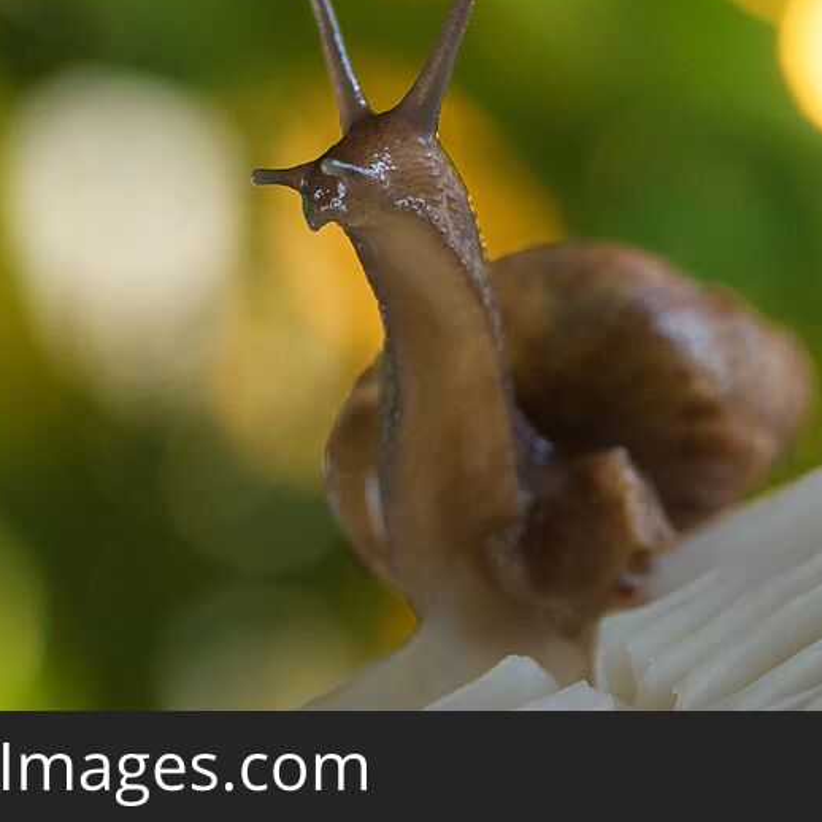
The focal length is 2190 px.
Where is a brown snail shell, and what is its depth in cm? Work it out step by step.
Location: (616, 389)
Endpoints: (330, 432), (806, 361)
Span in pixels = √((806 − 330)² + (432 − 361)²) = 481 px
Physical span ≈ 1.8 cm
Depth = focal length × physical span / span in pixels = 2190 × 1.8 / 481 = 8.2 cm
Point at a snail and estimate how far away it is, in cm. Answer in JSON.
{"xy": [519, 376], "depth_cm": 8.4}
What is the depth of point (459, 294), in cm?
7.7
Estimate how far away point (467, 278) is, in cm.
7.7
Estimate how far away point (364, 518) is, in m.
0.082
